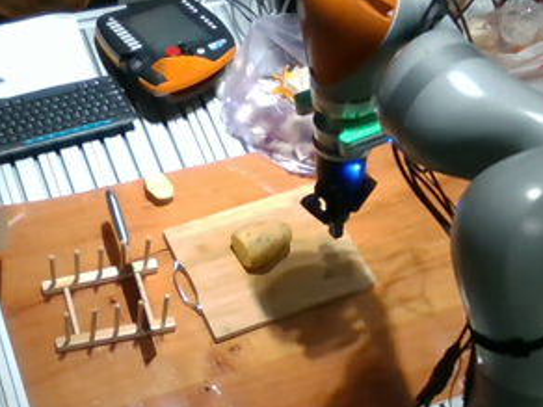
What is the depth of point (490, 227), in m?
0.79
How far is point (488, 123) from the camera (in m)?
0.89
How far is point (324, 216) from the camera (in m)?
1.29
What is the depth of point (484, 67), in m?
0.90
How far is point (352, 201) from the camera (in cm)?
128.9
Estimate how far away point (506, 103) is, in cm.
88.2
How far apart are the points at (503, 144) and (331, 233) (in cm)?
45.8
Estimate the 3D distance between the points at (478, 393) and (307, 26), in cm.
50.2
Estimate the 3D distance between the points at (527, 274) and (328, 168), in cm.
48.2
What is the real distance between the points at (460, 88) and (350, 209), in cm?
42.1
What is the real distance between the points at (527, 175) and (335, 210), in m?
0.50
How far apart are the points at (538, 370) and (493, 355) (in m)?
0.05
